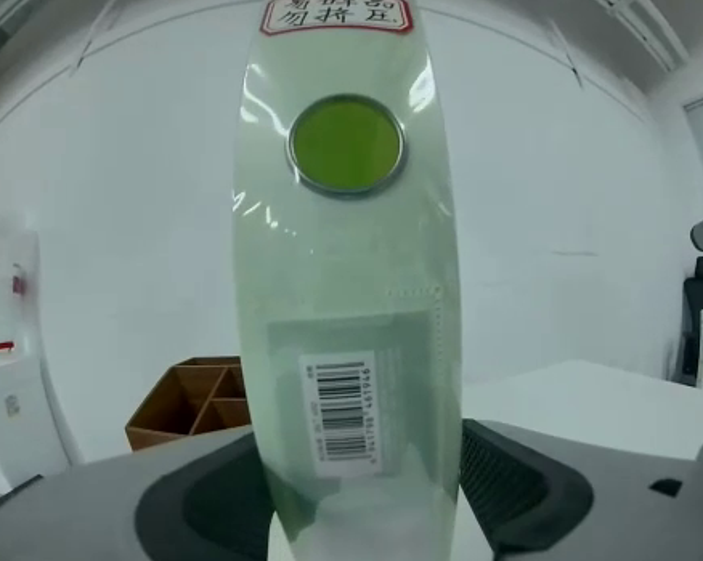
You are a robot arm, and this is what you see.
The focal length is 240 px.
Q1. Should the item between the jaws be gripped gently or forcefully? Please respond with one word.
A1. Gently

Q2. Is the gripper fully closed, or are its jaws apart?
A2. Its jaws are apart.

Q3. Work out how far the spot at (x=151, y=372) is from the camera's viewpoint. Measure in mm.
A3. The camera sees the spot at (x=151, y=372) at a depth of 550 millimeters.

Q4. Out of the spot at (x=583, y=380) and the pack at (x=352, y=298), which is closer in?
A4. Between the spot at (x=583, y=380) and the pack at (x=352, y=298), the one that comes first in depth is the pack at (x=352, y=298).

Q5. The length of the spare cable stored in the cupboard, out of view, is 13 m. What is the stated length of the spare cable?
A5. 13 m

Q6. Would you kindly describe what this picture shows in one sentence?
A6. A gripper with dark pads holds a pale green, glossy package bearing a barcode and a round green spot, with a brown compartmented box and a white wall behind it.

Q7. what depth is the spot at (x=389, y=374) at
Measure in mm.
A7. In this image, the depth of the spot at (x=389, y=374) is roughly 60 millimeters.

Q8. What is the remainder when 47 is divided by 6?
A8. The remainder is 5.

